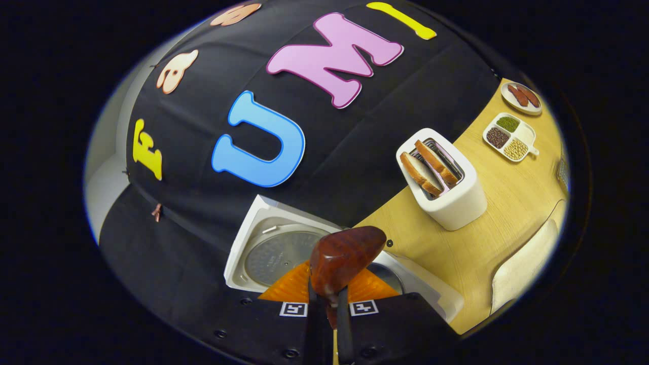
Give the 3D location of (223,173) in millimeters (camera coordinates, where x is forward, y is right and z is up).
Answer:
(497, -366, 55)

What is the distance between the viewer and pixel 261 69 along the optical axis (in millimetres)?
323

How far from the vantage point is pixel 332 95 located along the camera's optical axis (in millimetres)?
387

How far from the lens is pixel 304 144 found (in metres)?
0.467

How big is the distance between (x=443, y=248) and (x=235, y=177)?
26.63 inches

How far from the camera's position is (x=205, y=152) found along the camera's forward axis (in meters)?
0.448

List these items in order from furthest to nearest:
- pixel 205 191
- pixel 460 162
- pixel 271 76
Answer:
pixel 205 191, pixel 271 76, pixel 460 162

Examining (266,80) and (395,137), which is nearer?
(266,80)

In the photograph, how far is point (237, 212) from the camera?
56.2 centimetres

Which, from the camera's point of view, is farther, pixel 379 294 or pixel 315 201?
pixel 315 201

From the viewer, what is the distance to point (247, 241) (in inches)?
7.79

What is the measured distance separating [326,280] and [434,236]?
38.0 centimetres

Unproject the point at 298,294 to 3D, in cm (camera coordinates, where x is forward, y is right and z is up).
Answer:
(7.6, -1.6, -7.4)

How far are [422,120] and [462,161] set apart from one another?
30.7 cm

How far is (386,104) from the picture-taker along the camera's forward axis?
15.87 inches

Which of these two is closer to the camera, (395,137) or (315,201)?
(395,137)

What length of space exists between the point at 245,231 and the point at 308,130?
36.4 cm

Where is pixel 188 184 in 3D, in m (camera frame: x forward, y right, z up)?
(0.481, -0.550, 0.011)

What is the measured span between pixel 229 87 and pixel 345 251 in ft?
1.823

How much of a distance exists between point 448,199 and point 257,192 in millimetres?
554

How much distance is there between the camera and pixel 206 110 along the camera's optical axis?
0.371m

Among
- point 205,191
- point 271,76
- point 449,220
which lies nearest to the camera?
point 449,220

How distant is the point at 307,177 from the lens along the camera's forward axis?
1.736 feet
